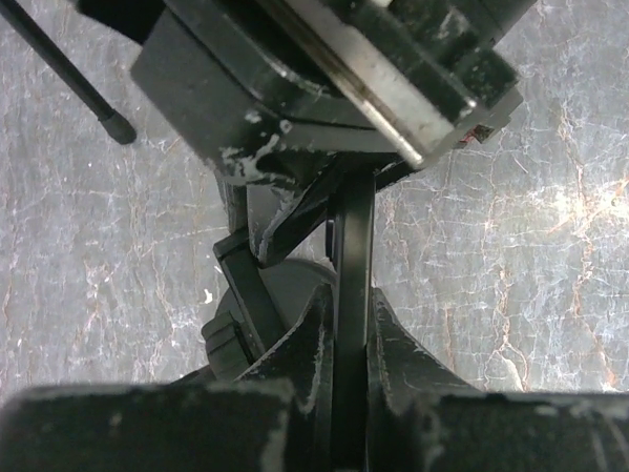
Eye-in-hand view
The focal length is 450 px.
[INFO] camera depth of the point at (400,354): 8.8 centimetres
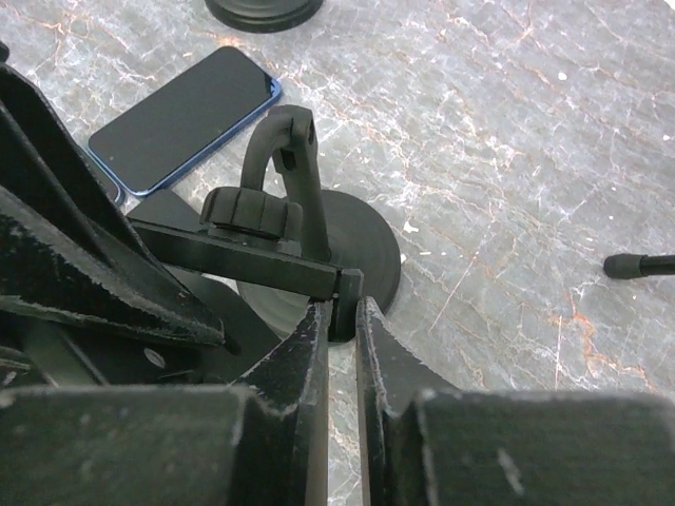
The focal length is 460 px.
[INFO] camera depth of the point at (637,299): 31.5 centimetres
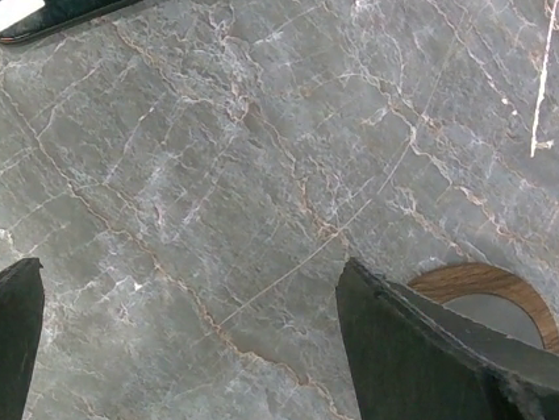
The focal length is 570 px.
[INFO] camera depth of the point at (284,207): 23.6 centimetres
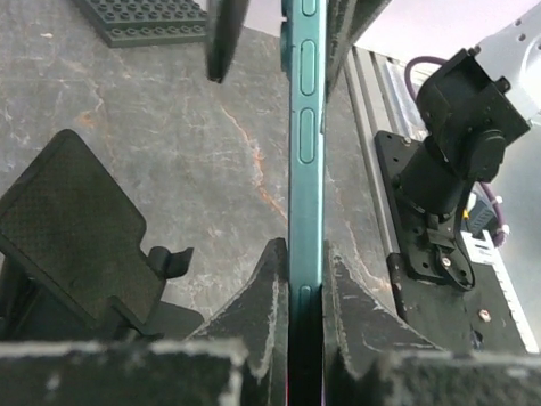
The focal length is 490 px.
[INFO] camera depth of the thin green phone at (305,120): 10.3 centimetres
